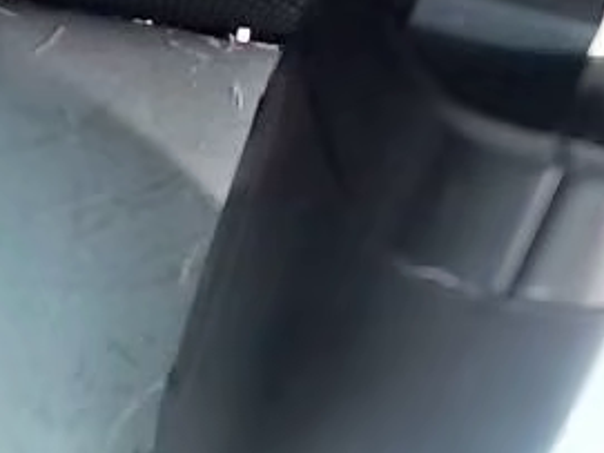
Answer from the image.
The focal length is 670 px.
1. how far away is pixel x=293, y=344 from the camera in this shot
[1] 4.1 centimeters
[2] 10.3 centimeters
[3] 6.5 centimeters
[3]
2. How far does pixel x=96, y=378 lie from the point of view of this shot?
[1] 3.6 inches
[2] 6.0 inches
[1]
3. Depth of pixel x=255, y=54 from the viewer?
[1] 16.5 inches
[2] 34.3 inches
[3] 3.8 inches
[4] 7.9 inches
[3]
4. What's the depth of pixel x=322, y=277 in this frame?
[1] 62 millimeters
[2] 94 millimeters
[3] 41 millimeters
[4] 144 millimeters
[1]
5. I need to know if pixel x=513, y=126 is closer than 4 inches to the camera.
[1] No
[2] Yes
[2]
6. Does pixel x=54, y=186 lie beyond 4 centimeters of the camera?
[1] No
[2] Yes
[2]
